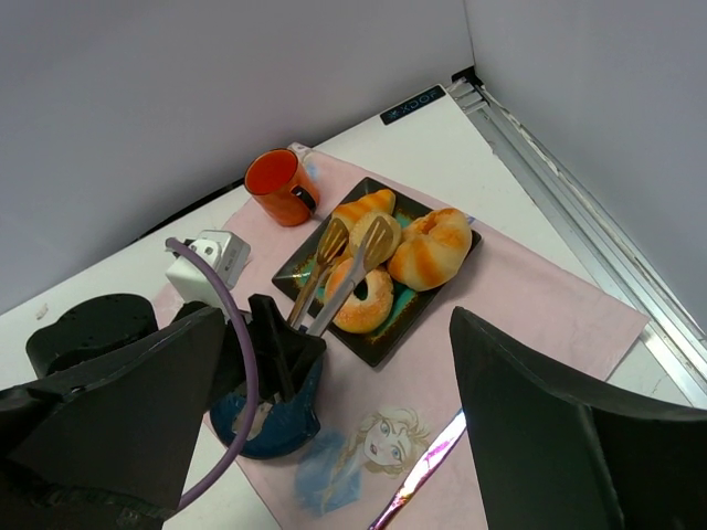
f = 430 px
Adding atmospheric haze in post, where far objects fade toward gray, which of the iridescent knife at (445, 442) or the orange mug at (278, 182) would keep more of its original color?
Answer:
the iridescent knife
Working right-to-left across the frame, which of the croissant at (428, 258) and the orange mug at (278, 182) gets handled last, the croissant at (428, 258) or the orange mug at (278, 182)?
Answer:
the orange mug
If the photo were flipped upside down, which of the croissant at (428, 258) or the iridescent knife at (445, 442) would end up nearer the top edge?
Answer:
the iridescent knife
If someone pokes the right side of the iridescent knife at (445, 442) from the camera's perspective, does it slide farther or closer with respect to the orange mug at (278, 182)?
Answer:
closer
